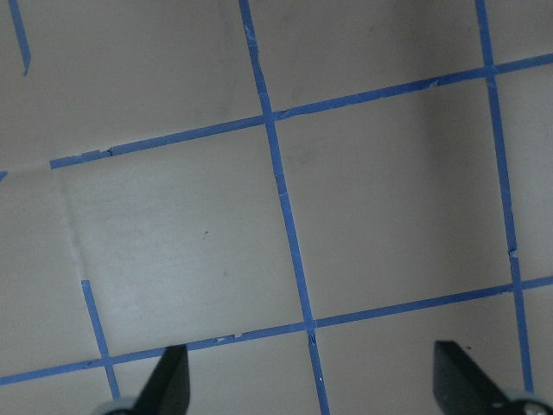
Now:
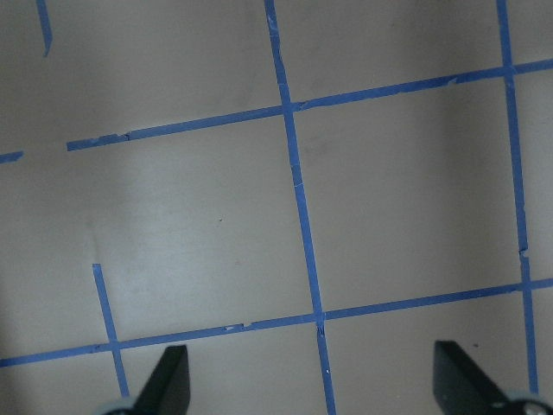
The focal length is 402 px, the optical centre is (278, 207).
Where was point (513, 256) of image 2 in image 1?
[503, 257]
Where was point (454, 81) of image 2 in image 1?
[436, 84]
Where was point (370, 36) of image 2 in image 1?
[348, 42]
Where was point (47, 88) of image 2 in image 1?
[27, 107]
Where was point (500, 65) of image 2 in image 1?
[481, 65]
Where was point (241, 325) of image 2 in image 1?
[232, 336]
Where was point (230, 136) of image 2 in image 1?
[212, 147]
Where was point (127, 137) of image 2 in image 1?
[110, 152]
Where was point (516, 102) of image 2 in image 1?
[499, 102]
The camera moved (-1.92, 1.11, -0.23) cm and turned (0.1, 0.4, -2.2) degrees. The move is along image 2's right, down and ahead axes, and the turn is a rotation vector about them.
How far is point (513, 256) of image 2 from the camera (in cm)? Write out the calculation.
Match in image 1: (503, 257)
Lens distortion: small
Corrected for the turn = (503, 257) rotated by (-0.1, -0.4, 2.2) degrees = (497, 266)
Parallax in x = 497 - 513 = -16 px
Pixels from centre = 497 - 278 = 219 px
Depth = (focal length * move right - pixels from centre * move ahead) / parallax = (402 * (-1.92) - 219 * (-0.23)) / (-16) = (-771.84 - (-50.37)) / (-16) = -721.47 / (-16) = 45.1 cm
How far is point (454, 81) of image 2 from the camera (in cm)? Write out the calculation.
Match in image 1: (436, 84)
Lens distortion: small
Corrected for the turn = (436, 84) rotated by (-0.1, -0.4, 2.2) degrees = (437, 91)
Parallax in x = 437 - 454 = -17 px
Pixels from centre = 437 - 278 = 159 px
Depth = (focal length * move right - pixels from centre * move ahead) / parallax = (402 * (-1.92) - 159 * (-0.23)) / (-17) = (-771.84 - (-36.57)) / (-17) = -735.27 / (-17) = 43.3 cm
